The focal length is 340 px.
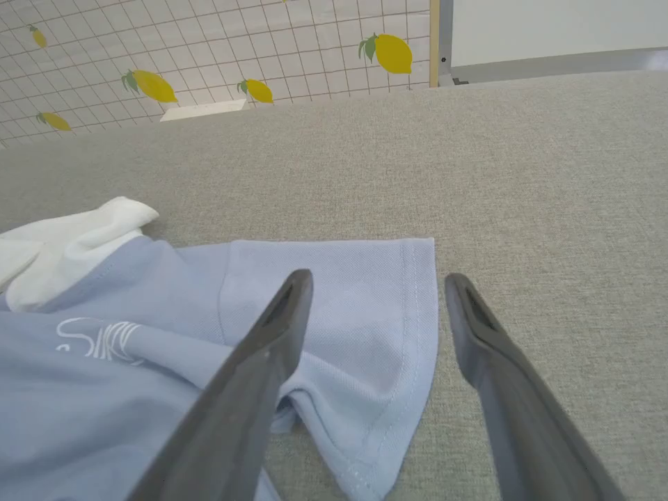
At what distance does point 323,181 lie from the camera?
26.4cm

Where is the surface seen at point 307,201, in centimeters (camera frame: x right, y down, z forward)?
(-1.8, -3.5, 25.2)

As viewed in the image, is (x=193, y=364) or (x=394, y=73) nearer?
(x=193, y=364)

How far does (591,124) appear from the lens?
255mm

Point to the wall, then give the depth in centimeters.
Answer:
[200, 49], 81.4 centimeters

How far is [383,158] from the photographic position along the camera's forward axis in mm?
269

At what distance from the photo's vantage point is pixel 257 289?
0.201m

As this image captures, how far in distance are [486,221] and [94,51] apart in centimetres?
102.1

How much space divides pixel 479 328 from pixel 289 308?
0.157ft

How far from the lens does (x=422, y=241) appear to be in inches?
8.14

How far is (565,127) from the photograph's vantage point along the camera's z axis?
0.258 m

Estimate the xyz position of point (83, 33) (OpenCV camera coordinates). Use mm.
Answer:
(-574, -498, 808)

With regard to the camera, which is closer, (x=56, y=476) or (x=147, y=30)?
(x=56, y=476)

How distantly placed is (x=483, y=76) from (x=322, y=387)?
1086 millimetres

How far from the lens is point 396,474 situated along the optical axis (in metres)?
0.135

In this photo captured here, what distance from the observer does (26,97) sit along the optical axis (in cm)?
95.1

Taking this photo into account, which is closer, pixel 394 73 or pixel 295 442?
pixel 295 442

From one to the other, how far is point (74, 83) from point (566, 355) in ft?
3.871
